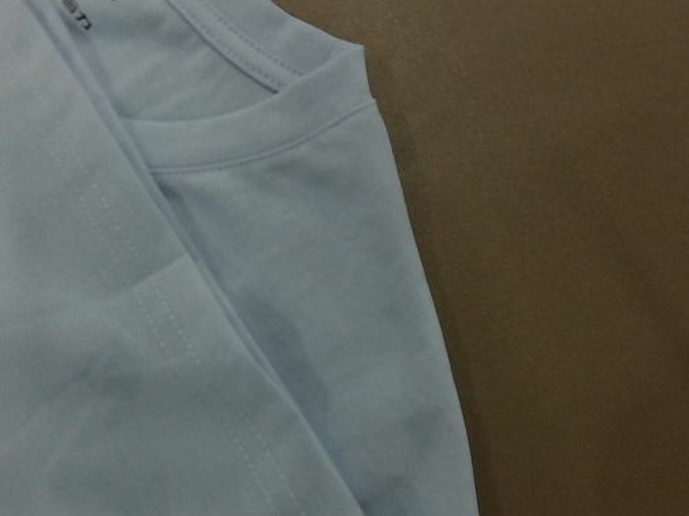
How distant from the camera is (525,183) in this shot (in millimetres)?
194

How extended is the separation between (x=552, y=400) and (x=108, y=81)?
0.567ft

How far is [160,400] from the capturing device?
18.6 centimetres

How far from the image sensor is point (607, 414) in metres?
0.179

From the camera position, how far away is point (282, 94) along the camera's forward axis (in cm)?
20.4

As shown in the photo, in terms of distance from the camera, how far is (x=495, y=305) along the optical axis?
0.613ft

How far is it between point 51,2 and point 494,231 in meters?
0.170

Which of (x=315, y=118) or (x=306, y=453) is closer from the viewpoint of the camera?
(x=306, y=453)

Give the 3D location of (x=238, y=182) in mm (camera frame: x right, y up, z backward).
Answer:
(-34, 24, -201)

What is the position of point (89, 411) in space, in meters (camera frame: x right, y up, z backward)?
(-0.077, -0.046, -0.187)

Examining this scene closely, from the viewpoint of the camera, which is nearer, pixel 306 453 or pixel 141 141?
pixel 306 453

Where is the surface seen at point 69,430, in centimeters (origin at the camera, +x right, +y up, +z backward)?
(-8.3, -5.2, -18.6)

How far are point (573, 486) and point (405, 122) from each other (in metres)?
0.116

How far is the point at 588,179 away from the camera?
19.2 centimetres

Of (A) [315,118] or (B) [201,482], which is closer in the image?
(B) [201,482]

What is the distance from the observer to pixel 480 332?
0.186 meters

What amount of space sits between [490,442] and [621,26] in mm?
134

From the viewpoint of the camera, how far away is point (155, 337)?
0.190m

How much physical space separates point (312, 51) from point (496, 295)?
0.099 m

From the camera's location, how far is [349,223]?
195mm
